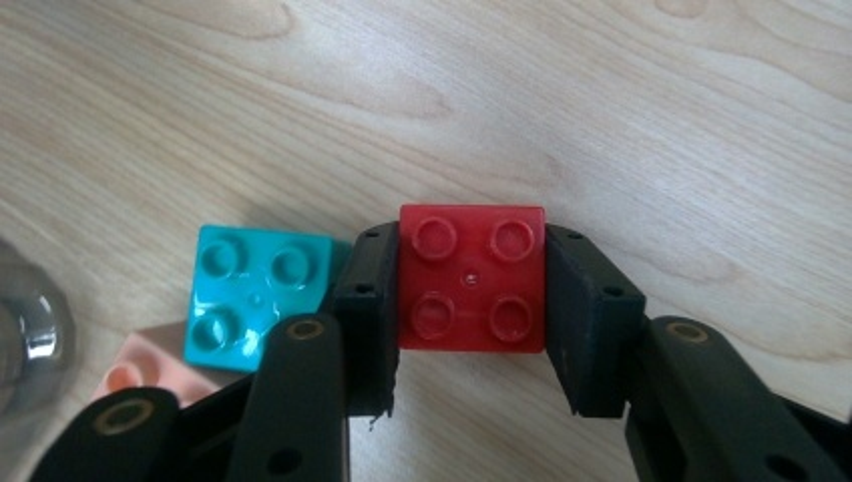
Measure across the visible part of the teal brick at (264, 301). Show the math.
Physical size ~ 2.9 cm
Edges: (192, 292), (318, 308)
Apparent size = sqrt((318 - 192)**2 + (308 - 292)**2) = 127 px
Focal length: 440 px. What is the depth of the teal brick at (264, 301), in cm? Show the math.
Distance = focal length * physical size / apparent size = 440 * 2.9 / 127 = 10.0 cm
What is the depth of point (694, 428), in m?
0.05
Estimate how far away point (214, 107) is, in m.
0.12
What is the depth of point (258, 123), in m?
0.12
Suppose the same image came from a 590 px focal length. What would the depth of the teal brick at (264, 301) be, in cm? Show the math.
Distance = focal length * physical size / apparent size = 590 * 2.9 / 127 = 13.5 cm
